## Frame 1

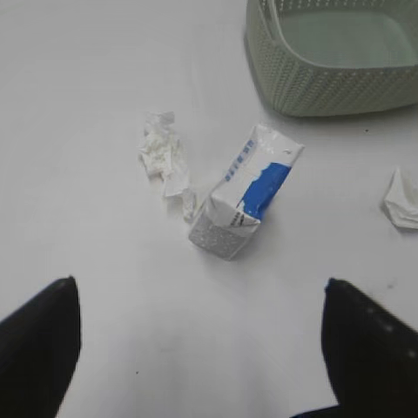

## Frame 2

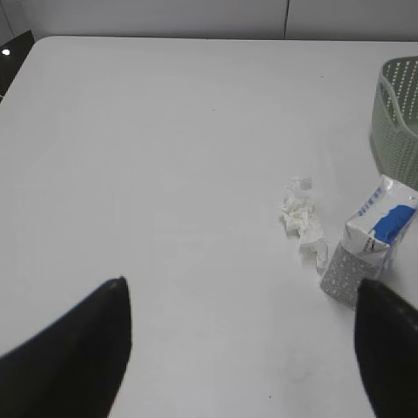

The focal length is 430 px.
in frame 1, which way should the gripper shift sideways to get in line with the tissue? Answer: right
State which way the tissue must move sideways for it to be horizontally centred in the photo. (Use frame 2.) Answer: left
